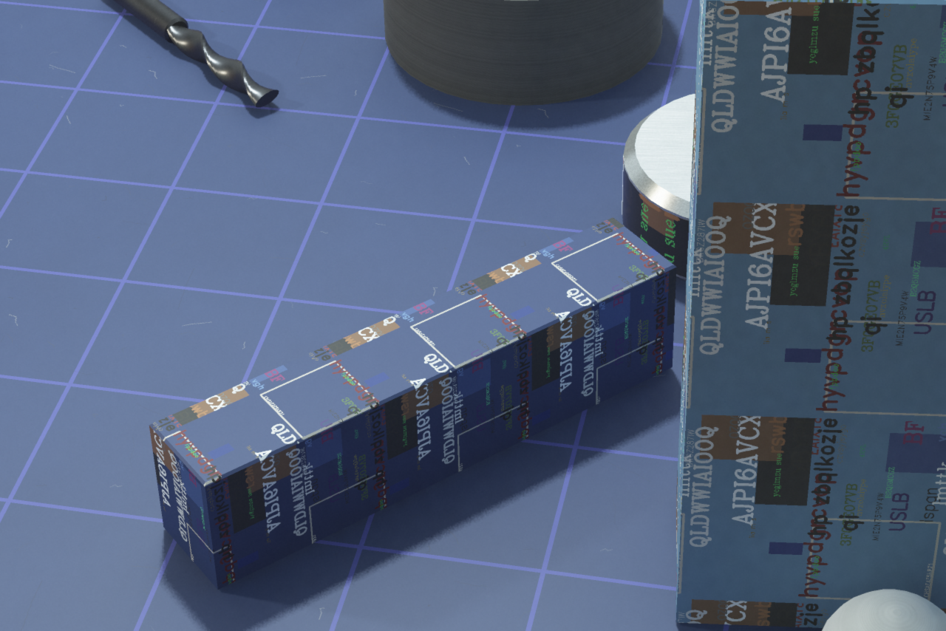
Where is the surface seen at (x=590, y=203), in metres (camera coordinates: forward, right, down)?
(0.876, 0.044, -0.042)

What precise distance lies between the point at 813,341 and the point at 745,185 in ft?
0.18

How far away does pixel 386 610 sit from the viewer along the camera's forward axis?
0.71m

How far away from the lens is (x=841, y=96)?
0.59m

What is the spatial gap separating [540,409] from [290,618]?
0.374ft

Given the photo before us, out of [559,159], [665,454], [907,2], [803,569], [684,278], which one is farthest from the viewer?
[559,159]

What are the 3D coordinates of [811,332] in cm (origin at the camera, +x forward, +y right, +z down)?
(63.4, 9.1, 0.5)

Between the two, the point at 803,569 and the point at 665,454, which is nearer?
the point at 803,569

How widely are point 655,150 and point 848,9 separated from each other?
273 millimetres

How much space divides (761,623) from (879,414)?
0.09 m

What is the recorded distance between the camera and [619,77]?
937mm

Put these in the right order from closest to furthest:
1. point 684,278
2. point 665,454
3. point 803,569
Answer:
1. point 803,569
2. point 665,454
3. point 684,278

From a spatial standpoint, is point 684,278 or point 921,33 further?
point 684,278

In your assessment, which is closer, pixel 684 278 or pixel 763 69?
pixel 763 69

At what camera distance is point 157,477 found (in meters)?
0.73

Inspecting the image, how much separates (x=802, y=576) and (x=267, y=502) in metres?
0.16

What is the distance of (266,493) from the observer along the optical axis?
2.337ft

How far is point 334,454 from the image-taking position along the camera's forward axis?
72.2 centimetres

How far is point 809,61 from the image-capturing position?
1.903ft

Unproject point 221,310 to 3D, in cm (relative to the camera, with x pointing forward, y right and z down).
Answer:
(83.1, -8.9, -0.2)

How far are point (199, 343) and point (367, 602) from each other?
140 millimetres

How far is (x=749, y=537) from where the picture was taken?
26.90 inches

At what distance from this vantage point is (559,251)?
780 millimetres
